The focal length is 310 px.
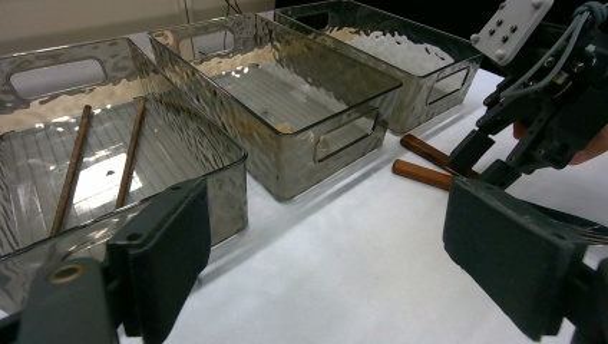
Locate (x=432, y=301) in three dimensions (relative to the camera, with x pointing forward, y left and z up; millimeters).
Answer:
(222, -92, -93)

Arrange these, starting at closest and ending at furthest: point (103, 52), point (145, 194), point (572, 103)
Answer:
1. point (572, 103)
2. point (145, 194)
3. point (103, 52)

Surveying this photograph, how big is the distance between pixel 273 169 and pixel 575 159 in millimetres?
238

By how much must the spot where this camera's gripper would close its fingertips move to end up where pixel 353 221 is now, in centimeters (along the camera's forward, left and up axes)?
(15.8, -3.3, -3.5)

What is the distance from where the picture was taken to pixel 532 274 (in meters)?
0.065

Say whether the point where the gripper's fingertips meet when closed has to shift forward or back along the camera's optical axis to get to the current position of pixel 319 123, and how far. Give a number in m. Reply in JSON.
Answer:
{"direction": "forward", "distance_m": 0.131}

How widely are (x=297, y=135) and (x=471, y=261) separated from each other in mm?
169

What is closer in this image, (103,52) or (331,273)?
(331,273)

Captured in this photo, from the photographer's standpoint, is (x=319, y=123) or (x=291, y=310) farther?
(x=319, y=123)

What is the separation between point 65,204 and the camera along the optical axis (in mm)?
256

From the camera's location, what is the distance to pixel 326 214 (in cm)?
27.6

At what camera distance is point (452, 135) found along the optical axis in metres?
0.378

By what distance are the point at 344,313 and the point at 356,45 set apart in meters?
0.475

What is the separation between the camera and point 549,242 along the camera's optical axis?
0.200ft

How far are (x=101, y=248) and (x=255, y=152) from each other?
0.455 ft

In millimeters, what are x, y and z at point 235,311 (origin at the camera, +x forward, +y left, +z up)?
(209, 46, -94)

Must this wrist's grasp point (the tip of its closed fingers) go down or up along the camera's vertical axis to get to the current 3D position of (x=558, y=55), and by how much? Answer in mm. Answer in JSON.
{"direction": "up", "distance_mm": 85}

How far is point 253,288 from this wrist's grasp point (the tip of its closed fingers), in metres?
0.139

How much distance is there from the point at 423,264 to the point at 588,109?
15.2 centimetres

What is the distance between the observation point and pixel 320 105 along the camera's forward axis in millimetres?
406

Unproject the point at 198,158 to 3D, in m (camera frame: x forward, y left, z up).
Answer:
(0.303, 0.103, 0.014)

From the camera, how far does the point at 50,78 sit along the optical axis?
0.342m

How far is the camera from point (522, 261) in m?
0.067

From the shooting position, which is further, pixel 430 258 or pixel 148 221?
pixel 430 258

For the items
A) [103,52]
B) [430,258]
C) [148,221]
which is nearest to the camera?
[148,221]

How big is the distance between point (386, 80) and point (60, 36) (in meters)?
0.716

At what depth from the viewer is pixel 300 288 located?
22.3 centimetres
